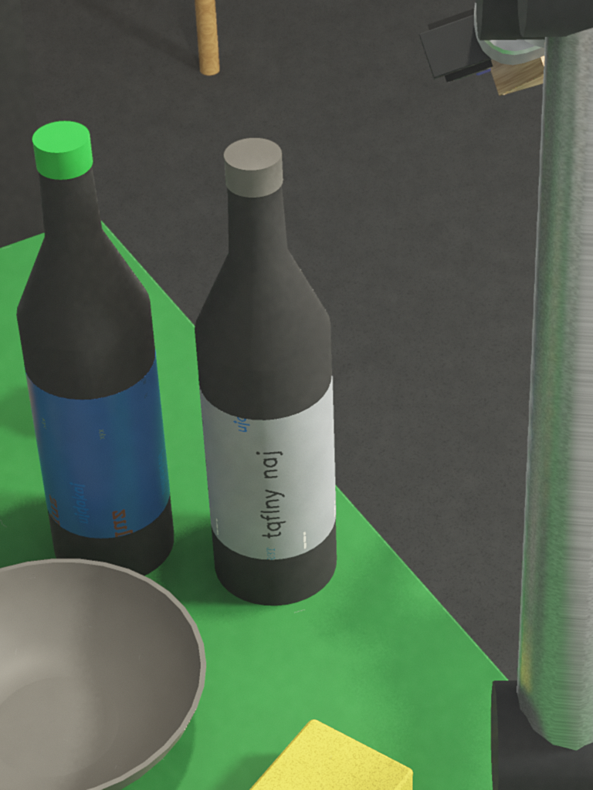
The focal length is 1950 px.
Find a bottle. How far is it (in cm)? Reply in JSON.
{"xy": [92, 374], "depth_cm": 109.0}
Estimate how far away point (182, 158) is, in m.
2.641
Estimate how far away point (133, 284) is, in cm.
109.3
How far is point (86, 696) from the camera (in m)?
1.127
